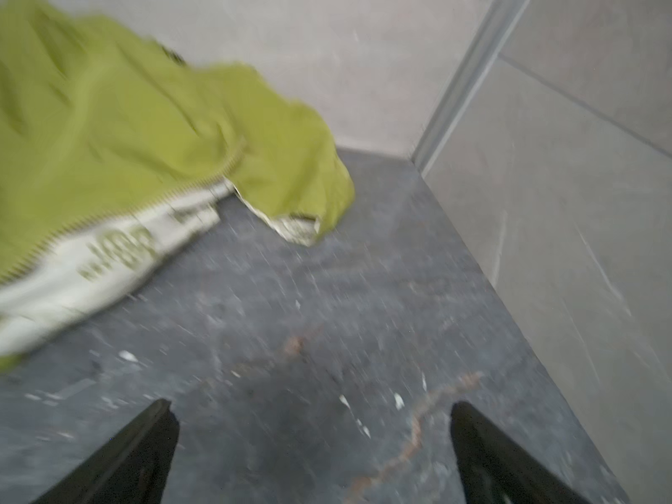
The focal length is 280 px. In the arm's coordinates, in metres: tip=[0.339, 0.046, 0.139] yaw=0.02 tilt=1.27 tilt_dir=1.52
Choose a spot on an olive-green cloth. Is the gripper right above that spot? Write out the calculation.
Olive-green cloth: pixel (80, 130)
Where the gripper would land: (264, 483)
Error right in the picture ~ -0.182 m
Error up in the picture ~ 0.197 m
Picture right, in the arm's axes = (cos(yaw), sin(yaw)) = (cos(0.02), sin(0.02)) = (1.000, 0.020)
Picture up, in the arm's axes = (-sin(yaw), cos(yaw)) = (-0.020, 1.000)
Move = error right * picture right + error up * picture up = -0.182 * (1.000, 0.020) + 0.197 * (-0.020, 1.000) = (-0.186, 0.193) m
Target = tip + move = (0.339, 0.046) + (-0.186, 0.193) = (0.153, 0.239) m
Distance to move = sqrt((-0.186)**2 + 0.193**2) = 0.268 m
Lined up (within 0.02 m)? 0.268 >= 0.02, so no
